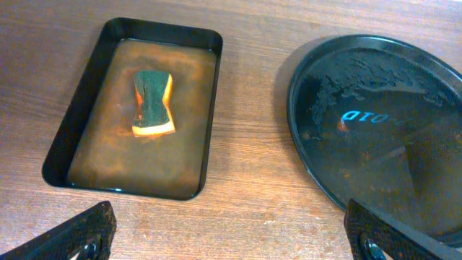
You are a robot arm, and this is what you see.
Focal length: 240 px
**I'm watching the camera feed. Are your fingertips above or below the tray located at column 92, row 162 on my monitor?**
below

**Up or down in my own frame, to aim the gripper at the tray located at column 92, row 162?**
down

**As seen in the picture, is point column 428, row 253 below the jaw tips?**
yes

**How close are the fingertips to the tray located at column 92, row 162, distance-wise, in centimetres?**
roughly 28.0 cm

